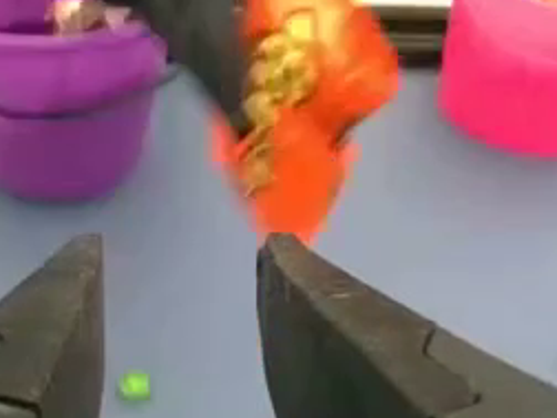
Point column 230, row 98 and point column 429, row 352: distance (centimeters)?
10.5cm
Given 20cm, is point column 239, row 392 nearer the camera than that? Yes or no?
no
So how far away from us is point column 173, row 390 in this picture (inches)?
13.7in
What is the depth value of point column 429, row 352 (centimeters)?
7.6cm
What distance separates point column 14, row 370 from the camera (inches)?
2.4in
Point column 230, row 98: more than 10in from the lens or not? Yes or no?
no
